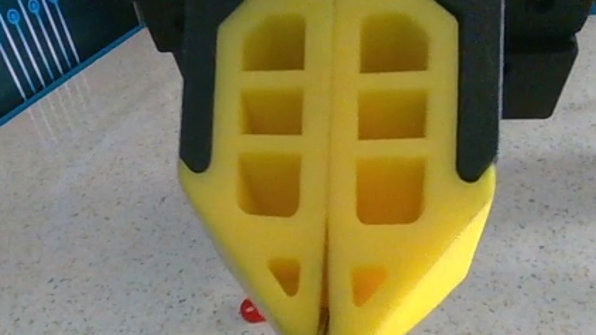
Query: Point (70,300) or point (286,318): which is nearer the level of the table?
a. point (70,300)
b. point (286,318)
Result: a
